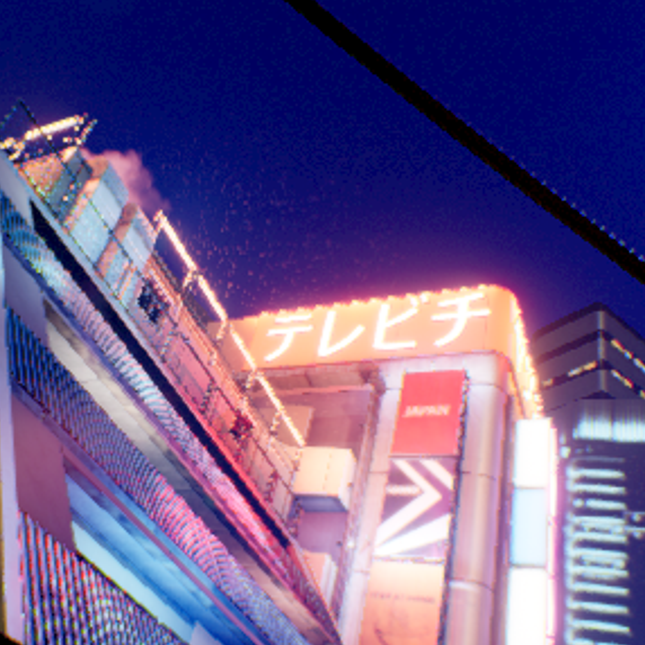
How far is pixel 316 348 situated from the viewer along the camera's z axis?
37.3m

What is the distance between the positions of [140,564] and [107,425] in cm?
258

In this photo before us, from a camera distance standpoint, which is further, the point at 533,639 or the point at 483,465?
the point at 483,465

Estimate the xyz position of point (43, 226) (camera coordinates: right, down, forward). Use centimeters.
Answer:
(-596, -202, 1475)

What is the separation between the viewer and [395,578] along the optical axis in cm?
2650

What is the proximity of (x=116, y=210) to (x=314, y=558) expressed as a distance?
1496 cm

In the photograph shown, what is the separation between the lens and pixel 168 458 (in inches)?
580

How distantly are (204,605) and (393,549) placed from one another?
16.6m

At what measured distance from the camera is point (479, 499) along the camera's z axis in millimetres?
28895

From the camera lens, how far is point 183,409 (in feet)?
62.5

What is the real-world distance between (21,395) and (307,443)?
25.8 metres

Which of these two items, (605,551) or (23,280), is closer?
(23,280)

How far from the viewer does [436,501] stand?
92.6ft

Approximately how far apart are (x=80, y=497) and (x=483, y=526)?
2118 centimetres

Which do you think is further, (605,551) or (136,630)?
(605,551)

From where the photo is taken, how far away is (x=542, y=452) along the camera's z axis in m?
31.4

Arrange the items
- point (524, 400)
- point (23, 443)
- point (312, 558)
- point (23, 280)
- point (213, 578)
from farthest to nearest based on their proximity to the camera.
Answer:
1. point (524, 400)
2. point (312, 558)
3. point (213, 578)
4. point (23, 280)
5. point (23, 443)

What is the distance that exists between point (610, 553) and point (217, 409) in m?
69.6

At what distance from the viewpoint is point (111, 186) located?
17.6 m

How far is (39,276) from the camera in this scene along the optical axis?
37.9 feet

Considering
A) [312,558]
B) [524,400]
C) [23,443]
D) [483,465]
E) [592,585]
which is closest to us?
[23,443]

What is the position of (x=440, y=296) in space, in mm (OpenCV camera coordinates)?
(5364, -1055, 36993)

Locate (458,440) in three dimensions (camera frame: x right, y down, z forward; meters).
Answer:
(5.33, 5.04, 30.98)
